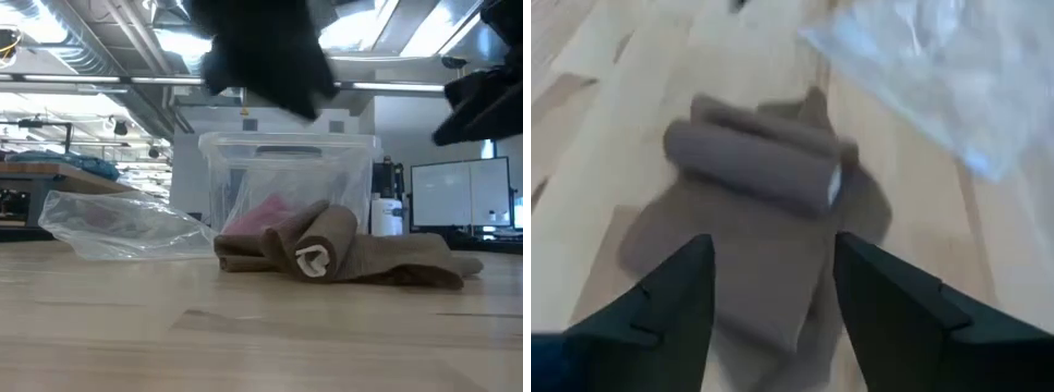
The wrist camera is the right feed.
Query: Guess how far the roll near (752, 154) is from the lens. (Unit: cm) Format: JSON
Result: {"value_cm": 21.5}
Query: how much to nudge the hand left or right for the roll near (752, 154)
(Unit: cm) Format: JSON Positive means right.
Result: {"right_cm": -0.2}
